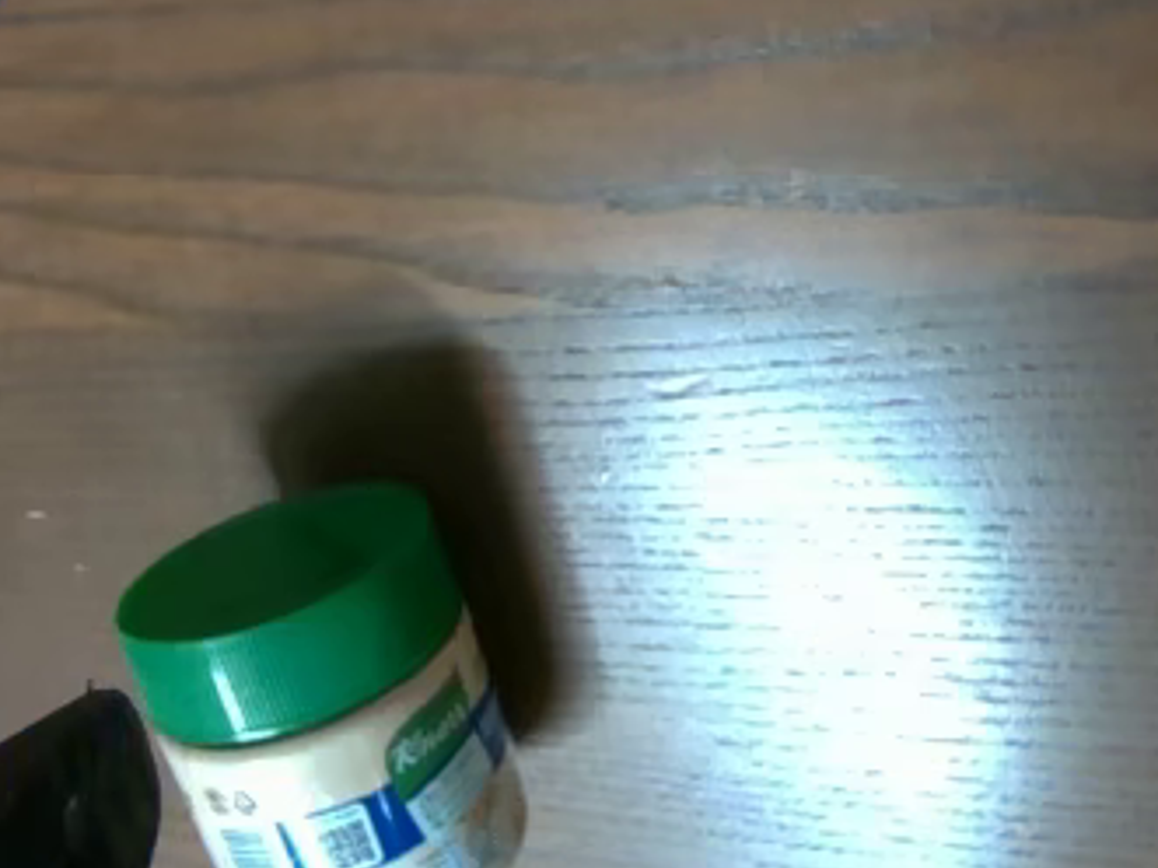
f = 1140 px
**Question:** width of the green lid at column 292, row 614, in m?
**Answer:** 0.061 meters

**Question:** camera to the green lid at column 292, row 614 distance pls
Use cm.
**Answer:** 20.8 centimeters

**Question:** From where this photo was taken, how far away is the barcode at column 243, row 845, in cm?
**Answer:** 22.0 centimeters

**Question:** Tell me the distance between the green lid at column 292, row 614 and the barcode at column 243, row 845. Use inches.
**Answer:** 2.0 inches

